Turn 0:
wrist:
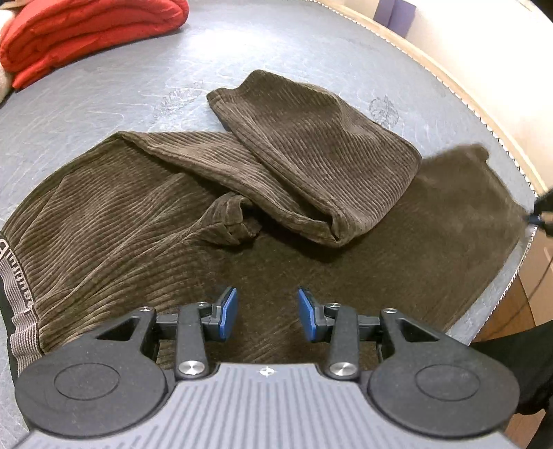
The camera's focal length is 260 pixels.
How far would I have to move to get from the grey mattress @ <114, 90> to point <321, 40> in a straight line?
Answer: 63.5 cm
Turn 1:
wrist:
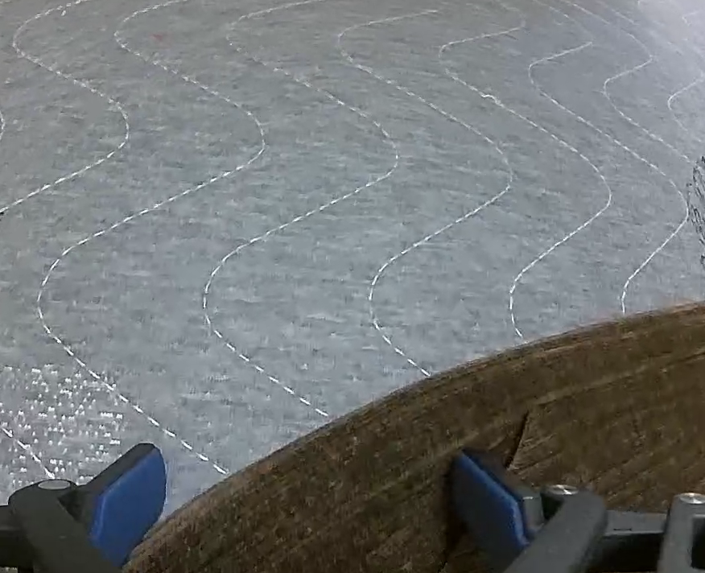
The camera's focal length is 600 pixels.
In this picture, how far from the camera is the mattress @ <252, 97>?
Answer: 23.6 cm
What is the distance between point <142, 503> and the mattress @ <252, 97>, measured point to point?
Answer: 17.5 cm
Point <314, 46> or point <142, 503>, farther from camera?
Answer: point <314, 46>
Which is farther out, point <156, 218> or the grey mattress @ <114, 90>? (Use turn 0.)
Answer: the grey mattress @ <114, 90>
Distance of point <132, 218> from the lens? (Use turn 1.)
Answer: 19.0 cm
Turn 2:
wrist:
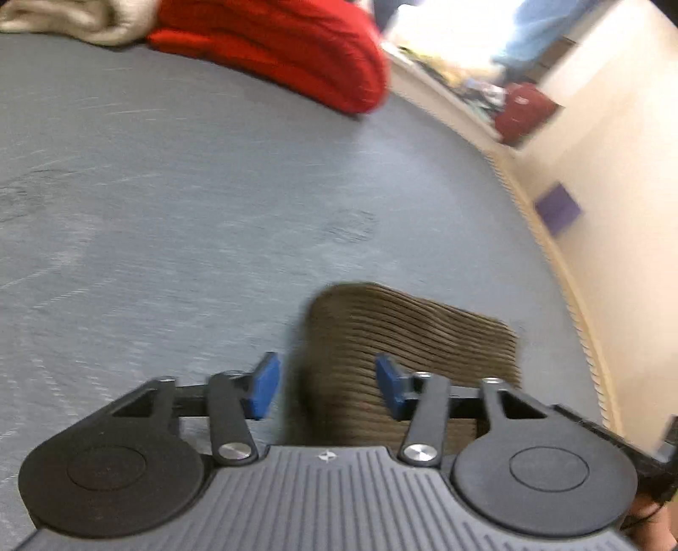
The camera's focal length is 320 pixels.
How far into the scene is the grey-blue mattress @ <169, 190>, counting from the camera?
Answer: 29.2 cm
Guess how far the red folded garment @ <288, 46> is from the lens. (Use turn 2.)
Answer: 50.1 cm
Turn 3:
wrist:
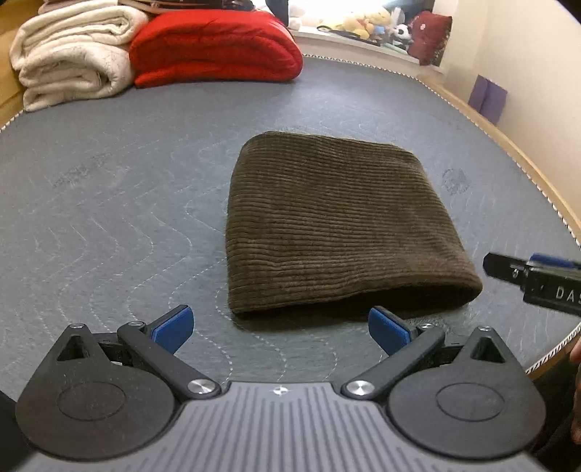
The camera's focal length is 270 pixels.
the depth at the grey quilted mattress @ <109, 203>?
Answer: 32.5 cm
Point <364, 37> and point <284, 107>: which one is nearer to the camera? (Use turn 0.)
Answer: point <284, 107>
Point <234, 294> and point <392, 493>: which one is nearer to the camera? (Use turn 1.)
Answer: point <392, 493>
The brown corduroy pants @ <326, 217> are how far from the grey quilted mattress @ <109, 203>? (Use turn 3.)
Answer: 30.1 cm
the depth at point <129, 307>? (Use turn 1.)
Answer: 17.1 cm
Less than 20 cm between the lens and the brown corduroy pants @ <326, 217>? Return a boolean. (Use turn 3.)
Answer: false
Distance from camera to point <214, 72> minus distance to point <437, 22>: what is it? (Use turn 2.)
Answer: -60.8 cm
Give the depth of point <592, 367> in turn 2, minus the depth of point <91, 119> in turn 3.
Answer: 17.5 cm
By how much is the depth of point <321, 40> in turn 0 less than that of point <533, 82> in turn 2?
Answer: 53.4 cm
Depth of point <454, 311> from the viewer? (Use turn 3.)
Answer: 25.5 cm
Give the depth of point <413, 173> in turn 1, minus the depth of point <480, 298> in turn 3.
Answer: -4.0 cm
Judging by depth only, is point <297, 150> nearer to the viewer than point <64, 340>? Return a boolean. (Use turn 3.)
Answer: false
